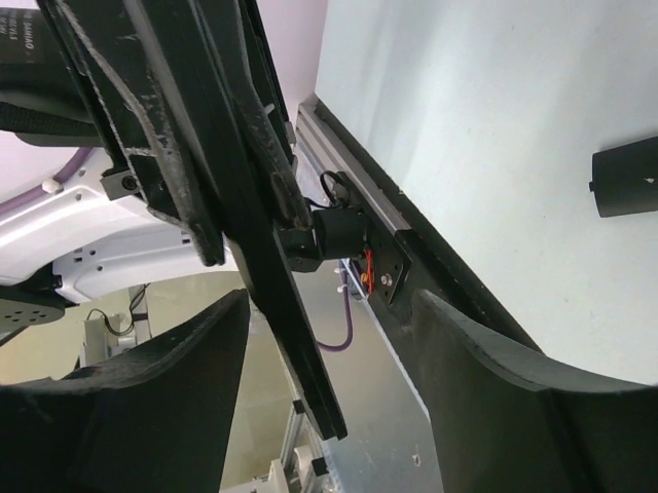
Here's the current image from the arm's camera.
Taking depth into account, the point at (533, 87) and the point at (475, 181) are 81 millimetres apart.
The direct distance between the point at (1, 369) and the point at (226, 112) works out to 1727 millimetres.
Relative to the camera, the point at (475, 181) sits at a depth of 327 millimetres.
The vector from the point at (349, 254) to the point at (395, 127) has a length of 153 millimetres.
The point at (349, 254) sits 482 millimetres from the camera.
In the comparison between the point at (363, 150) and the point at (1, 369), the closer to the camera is the point at (363, 150).
